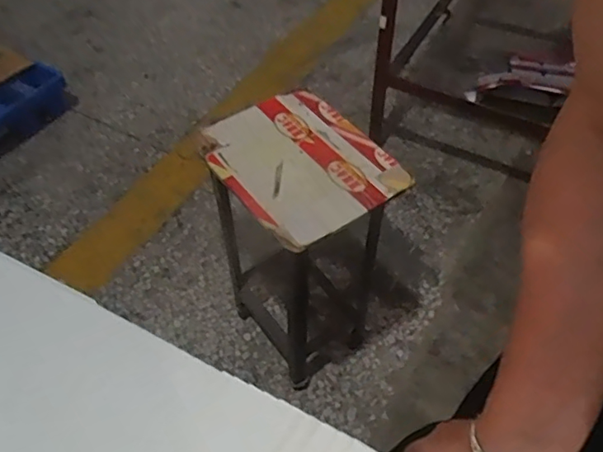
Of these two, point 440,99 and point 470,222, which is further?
point 440,99

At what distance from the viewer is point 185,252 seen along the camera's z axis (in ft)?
4.487

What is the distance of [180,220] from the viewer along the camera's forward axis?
141.5cm

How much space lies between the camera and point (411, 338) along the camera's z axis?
4.008 feet

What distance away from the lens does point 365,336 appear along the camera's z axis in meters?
1.217

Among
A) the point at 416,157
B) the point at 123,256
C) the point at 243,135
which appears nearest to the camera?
the point at 243,135

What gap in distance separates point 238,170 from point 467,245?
2.543 ft

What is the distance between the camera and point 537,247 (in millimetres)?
344

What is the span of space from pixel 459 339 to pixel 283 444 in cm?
90.4

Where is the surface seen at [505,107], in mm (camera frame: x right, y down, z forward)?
(625, -364, 1663)

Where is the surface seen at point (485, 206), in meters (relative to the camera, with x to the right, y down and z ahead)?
(0.492, -0.052, 1.449)

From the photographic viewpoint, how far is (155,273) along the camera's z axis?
1.324m

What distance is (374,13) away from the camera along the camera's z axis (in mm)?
2083

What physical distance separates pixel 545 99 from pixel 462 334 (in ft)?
2.925

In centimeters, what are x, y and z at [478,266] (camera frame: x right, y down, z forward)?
(43.3, 10.0, 132.9)

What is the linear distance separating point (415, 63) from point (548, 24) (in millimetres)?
493

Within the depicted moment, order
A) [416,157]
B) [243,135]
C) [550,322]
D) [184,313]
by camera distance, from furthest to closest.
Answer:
[416,157]
[184,313]
[243,135]
[550,322]

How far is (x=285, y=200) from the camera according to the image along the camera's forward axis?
2.520ft

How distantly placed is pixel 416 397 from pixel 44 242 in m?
0.982

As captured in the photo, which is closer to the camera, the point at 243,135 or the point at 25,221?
the point at 243,135

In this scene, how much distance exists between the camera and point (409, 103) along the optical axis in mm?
1671

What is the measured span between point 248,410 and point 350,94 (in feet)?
4.804

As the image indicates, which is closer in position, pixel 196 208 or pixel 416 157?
pixel 196 208
